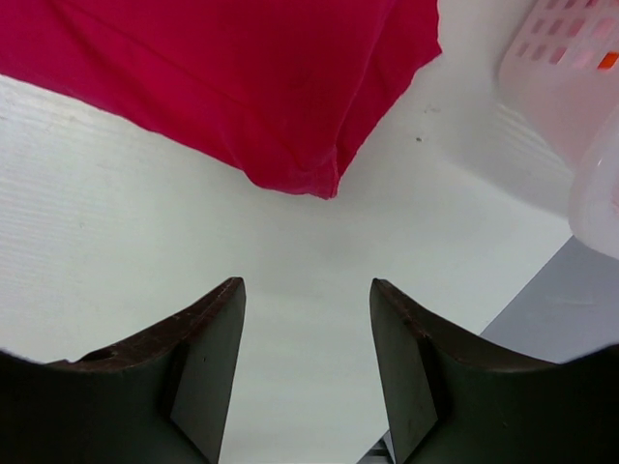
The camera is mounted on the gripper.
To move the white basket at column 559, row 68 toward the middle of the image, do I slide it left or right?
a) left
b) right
a
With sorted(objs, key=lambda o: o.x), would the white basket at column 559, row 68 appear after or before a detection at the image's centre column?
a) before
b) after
b
